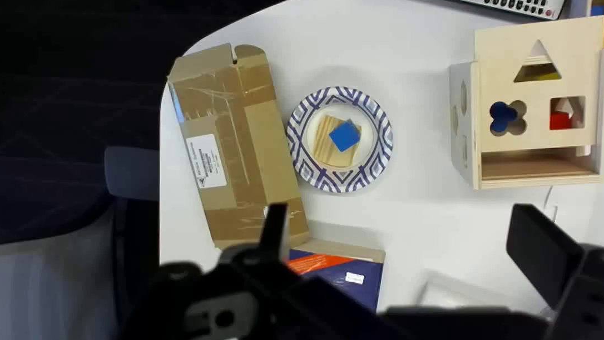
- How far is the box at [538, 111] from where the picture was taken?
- 16.7 inches
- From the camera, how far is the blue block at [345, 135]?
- 22.2 inches
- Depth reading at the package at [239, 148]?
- 21.8 inches
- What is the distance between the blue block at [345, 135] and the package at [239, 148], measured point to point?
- 5.7 inches
